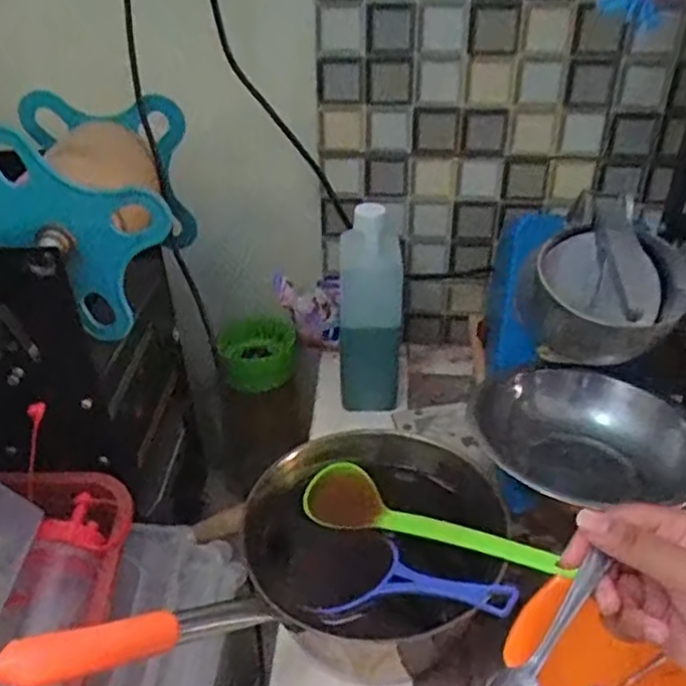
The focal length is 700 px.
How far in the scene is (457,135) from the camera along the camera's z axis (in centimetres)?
72.8

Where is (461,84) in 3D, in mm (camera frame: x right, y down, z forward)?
(119, -260, 703)

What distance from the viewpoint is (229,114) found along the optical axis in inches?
27.91

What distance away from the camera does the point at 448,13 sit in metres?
0.669

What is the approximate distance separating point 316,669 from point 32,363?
323 mm

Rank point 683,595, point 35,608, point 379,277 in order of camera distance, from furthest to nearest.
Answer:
point 379,277 > point 35,608 > point 683,595

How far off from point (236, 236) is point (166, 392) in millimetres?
203

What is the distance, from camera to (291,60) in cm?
69.0

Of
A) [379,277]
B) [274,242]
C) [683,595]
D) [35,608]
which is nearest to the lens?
[683,595]

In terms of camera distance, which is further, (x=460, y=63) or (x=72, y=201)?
(x=460, y=63)

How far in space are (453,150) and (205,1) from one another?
28.1cm

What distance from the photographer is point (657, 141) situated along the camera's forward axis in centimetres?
70.8

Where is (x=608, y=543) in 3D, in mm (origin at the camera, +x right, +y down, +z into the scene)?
(136, 103, 358)

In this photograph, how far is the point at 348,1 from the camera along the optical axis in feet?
2.183

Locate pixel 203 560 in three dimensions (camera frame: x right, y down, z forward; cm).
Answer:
(-12.7, 19.8, 63.6)

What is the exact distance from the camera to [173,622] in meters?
0.401

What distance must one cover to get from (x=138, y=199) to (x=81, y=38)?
0.247m

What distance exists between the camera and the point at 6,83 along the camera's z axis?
27.14 inches

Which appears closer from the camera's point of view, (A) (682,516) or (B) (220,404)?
(A) (682,516)

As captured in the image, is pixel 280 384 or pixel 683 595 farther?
pixel 280 384

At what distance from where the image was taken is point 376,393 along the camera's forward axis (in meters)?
0.763

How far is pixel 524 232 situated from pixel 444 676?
379 mm

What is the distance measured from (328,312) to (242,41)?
305 millimetres
